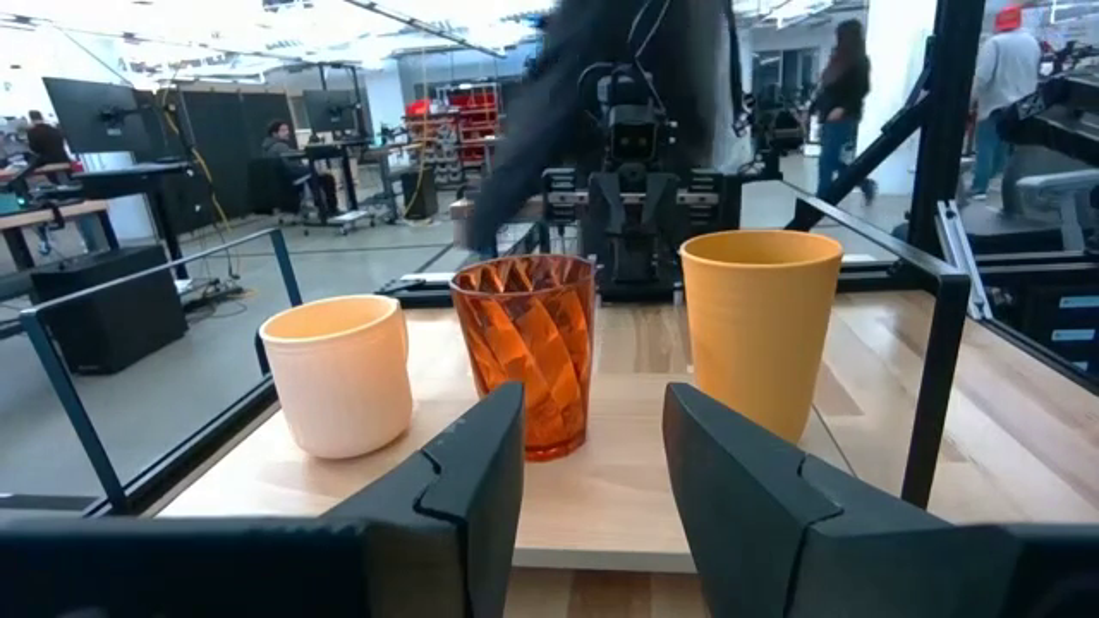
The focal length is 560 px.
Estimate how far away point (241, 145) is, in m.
4.254
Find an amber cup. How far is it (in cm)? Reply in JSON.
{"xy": [524, 297], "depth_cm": 31.3}
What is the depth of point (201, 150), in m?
3.953
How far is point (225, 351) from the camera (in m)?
2.827
